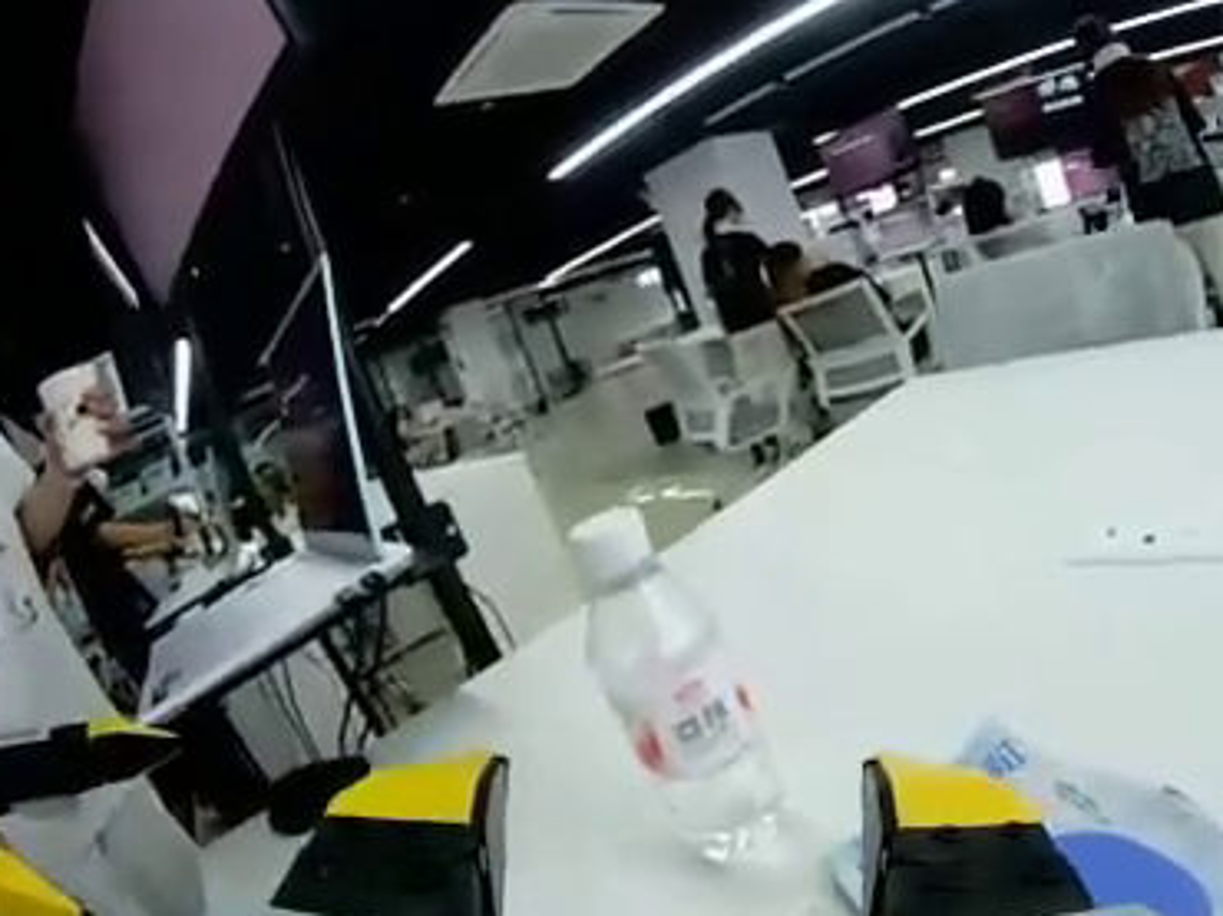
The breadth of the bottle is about 52 millimetres.
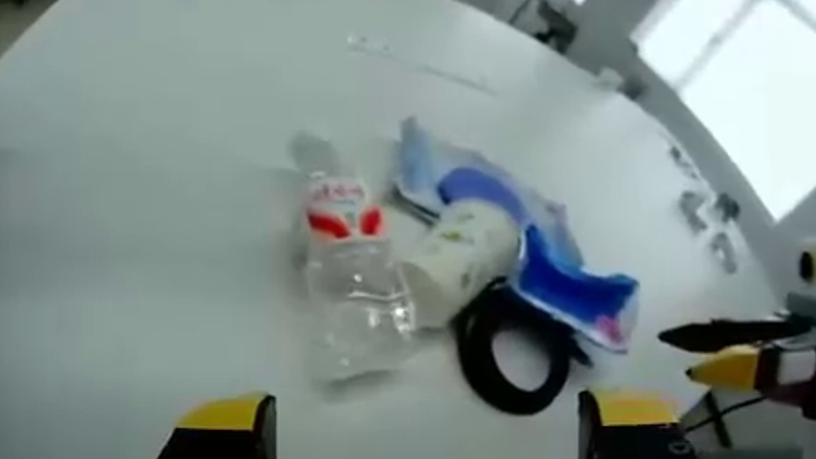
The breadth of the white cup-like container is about 52 millimetres.
